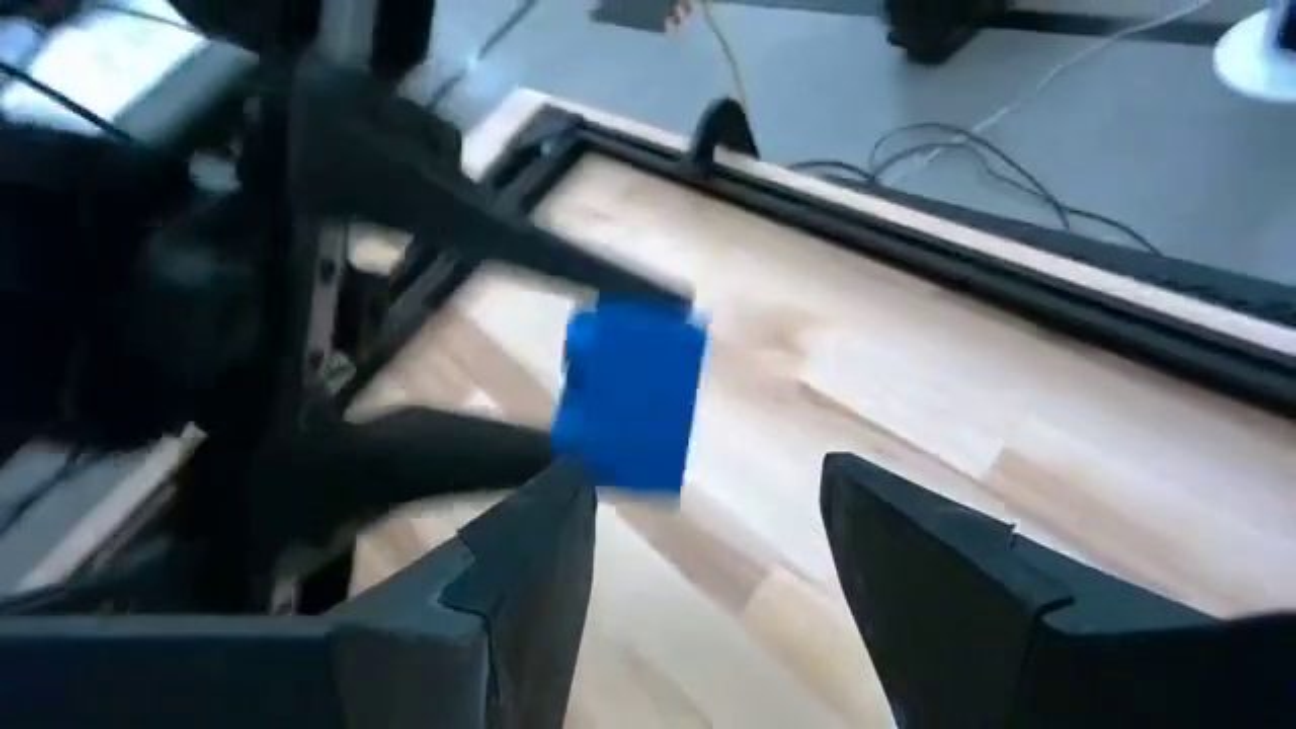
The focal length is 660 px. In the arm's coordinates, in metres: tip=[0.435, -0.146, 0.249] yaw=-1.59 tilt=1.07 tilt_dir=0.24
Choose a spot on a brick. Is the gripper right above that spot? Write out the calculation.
Brick: pixel (632, 395)
Spot straight below the gripper: (916, 718)
Error right in the picture ≈ -0.011 m
Error up in the picture ≈ 0.014 m
Picture right, in the arm's axes = (cos(yaw), sin(yaw)) = (cos(-1.59), sin(-1.59)) = (-0.019, -1.000)
Picture up, in the arm's axes = (-sin(yaw), cos(yaw)) = (1.000, -0.019)
Move = error right × picture right + error up × picture up = -0.011 × (-0.019, -1.000) + 0.014 × (1.000, -0.019) = (0.014, 0.011) m
New position = tip + move = (0.435, -0.146) + (0.014, 0.011) = (0.449, -0.135) m
Length of the move = √(0.014² + 0.011²) = 0.018 m
Lined up (within 0.02 m)? 0.018 < 0.02, so yes
